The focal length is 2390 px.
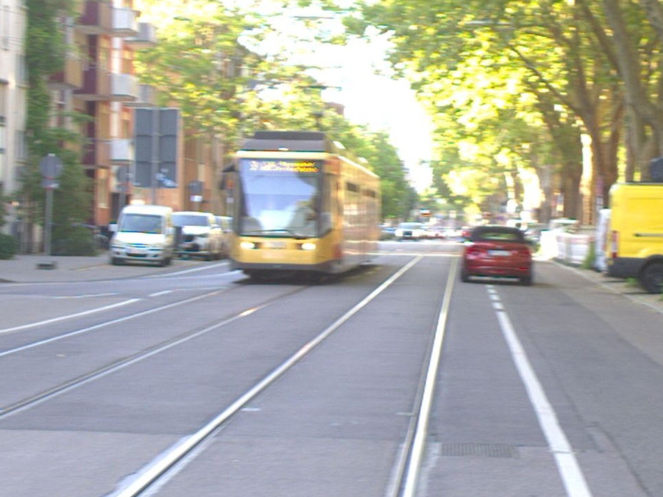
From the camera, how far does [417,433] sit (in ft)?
56.7

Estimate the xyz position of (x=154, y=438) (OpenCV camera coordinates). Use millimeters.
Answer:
(-1208, 1290, 16286)

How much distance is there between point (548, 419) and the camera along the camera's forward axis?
1875 centimetres

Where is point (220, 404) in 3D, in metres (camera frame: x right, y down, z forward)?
(-0.90, 1.26, 19.40)

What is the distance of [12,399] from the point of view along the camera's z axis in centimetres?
1932

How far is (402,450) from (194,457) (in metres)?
1.57

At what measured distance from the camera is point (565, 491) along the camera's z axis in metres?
14.0

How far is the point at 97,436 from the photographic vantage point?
16.4m

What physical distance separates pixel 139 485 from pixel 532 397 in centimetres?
789

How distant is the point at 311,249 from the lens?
5340cm

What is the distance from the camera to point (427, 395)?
69.1 feet

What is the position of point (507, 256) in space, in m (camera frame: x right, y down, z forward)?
(4.23, 0.20, 57.74)

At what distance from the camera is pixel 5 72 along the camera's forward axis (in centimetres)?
7627

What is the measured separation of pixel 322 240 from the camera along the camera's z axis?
176 ft

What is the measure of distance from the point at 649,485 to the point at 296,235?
1536 inches
